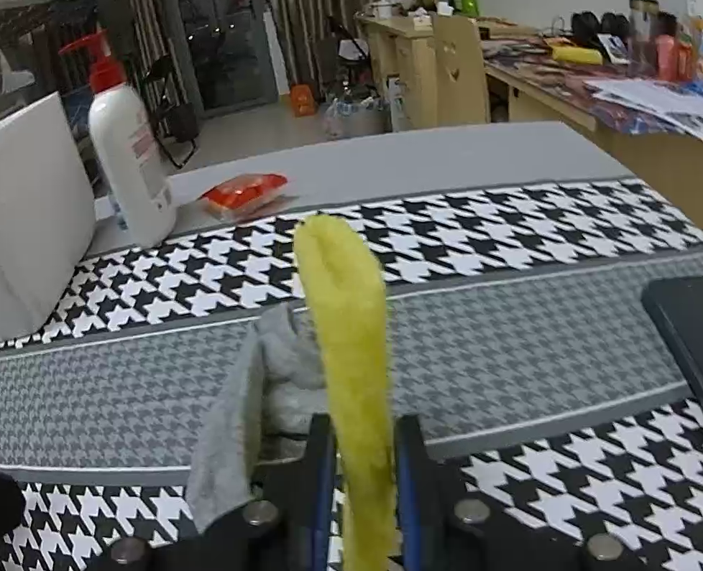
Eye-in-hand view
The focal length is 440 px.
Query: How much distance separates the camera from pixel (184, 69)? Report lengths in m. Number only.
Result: 3.393
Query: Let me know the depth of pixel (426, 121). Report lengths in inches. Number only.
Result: 67.9
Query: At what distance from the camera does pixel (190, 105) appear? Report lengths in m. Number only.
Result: 3.233
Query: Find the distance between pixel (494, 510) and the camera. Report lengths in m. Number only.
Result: 0.076
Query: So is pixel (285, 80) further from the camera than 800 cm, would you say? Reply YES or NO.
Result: NO
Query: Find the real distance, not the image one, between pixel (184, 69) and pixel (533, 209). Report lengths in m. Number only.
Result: 3.943
